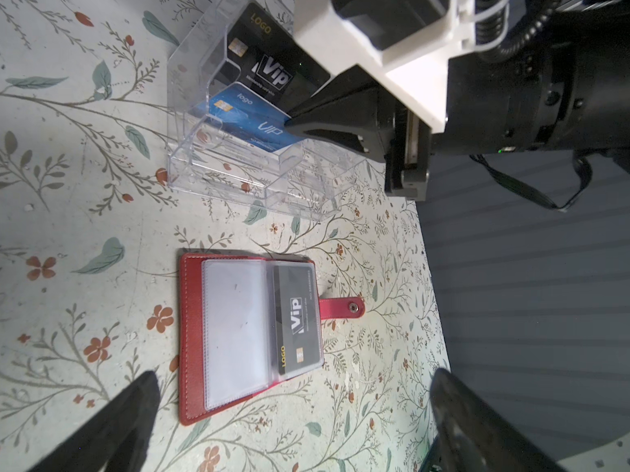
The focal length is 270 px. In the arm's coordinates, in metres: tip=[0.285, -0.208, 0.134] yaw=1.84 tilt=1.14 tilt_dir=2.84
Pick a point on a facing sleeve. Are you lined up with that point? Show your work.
Facing sleeve: at (233, 331)
Where the gripper would land if lowered straight down: (144, 369)
Error right in the picture ≈ 0.055 m
Error up in the picture ≈ 0.022 m
Picture right, in the arm's axes = (cos(yaw), sin(yaw)) = (cos(1.84), sin(1.84)) = (-0.266, 0.964)
Picture up, in the arm's axes = (-sin(yaw), cos(yaw)) = (-0.964, -0.266)
Move = error right × picture right + error up × picture up = 0.055 × (-0.266, 0.964) + 0.022 × (-0.964, -0.266) = (-0.036, 0.047) m
Goal = tip + move = (0.285, -0.208) + (-0.036, 0.047) = (0.249, -0.161) m
Distance to move = √((-0.036)² + 0.047²) = 0.059 m
Lined up (within 0.02 m)? 0.059 ≥ 0.02, so no
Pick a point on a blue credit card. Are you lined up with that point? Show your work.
Blue credit card: at (248, 119)
Where the gripper would land if lowered straight down: (144, 369)
Error right in the picture ≈ 0.023 m
Error up in the picture ≈ 0.167 m
Picture right, in the arm's axes = (cos(yaw), sin(yaw)) = (cos(1.84), sin(1.84)) = (-0.266, 0.964)
Picture up, in the arm's axes = (-sin(yaw), cos(yaw)) = (-0.964, -0.266)
Move = error right × picture right + error up × picture up = 0.023 × (-0.266, 0.964) + 0.167 × (-0.964, -0.266) = (-0.167, -0.022) m
Goal = tip + move = (0.285, -0.208) + (-0.167, -0.022) = (0.118, -0.230) m
Distance to move = √((-0.167)² + (-0.022)²) = 0.168 m
Lined up (within 0.02 m)? 0.168 ≥ 0.02, so no
